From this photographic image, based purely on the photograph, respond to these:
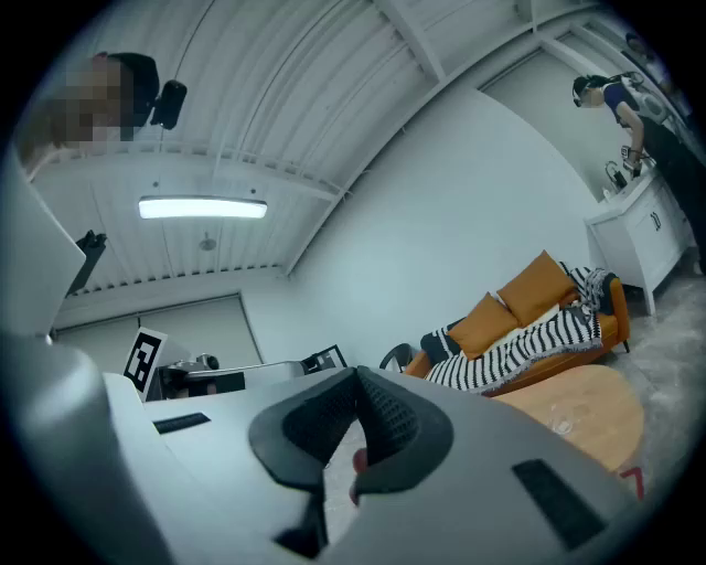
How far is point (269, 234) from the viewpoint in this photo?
2456 mm

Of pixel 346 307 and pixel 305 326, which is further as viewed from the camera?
pixel 305 326

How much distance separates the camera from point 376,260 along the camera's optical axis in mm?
2132

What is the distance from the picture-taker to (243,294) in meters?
2.599

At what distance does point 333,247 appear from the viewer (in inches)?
102.77

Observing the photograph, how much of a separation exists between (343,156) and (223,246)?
2167 mm

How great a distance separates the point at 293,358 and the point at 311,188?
8.569 ft

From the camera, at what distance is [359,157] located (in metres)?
1.881

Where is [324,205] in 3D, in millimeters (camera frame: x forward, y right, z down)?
(2366, -452, -1175)

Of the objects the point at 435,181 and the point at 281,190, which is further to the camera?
the point at 281,190

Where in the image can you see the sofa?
(530, 331)

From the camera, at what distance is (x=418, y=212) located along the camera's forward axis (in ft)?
5.639

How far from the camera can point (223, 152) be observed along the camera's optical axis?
1.146 metres

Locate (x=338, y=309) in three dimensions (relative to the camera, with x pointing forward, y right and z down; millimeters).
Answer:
(2666, -271, 420)

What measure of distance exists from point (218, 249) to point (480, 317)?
11.119ft

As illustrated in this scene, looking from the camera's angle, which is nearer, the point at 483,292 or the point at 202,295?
the point at 483,292

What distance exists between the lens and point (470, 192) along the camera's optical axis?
53.01 inches

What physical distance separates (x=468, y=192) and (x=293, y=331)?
3218 millimetres
